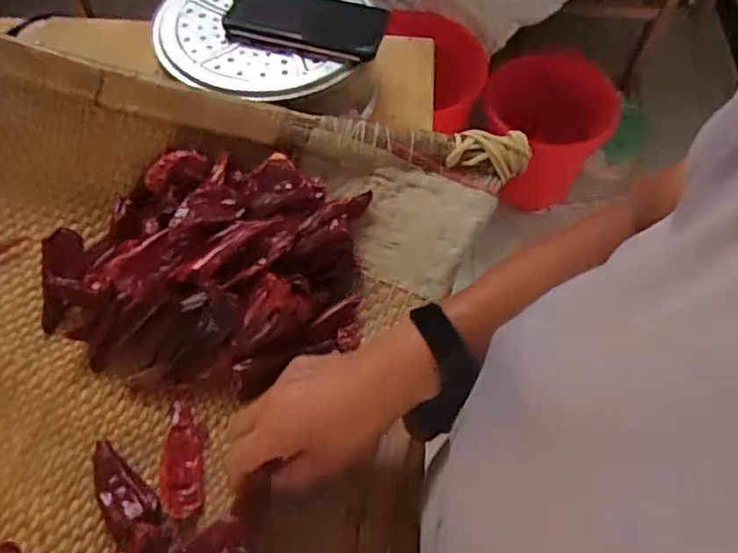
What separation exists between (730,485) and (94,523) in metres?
0.452

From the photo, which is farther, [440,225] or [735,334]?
[440,225]

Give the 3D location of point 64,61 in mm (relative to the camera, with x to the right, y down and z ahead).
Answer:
(-289, -205, 610)

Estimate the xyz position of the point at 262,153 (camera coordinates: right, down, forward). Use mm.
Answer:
(-103, -119, 625)

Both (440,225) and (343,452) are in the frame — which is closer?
(343,452)

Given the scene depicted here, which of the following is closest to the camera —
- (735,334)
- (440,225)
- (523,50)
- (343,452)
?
(735,334)

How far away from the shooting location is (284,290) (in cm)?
50.8

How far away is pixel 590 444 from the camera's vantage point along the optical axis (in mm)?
230

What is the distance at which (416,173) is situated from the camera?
0.621 meters

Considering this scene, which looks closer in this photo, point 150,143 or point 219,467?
point 219,467

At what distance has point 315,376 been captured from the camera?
43.9 cm

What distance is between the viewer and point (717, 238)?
225mm

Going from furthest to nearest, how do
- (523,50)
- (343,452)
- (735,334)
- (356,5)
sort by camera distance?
(523,50)
(356,5)
(343,452)
(735,334)

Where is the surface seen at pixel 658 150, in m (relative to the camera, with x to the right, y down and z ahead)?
(0.801, -0.350, 1.797)

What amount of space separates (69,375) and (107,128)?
244 millimetres

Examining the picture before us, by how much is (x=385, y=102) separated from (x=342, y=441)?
1.507 feet

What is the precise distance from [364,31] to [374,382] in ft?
1.581

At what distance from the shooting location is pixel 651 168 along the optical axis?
1.795m

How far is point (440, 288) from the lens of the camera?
1.838ft

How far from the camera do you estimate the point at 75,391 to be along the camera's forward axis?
1.773ft

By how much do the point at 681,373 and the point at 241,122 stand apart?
501 millimetres

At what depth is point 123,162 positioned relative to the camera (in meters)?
0.637

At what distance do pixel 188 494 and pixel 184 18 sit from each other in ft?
1.613
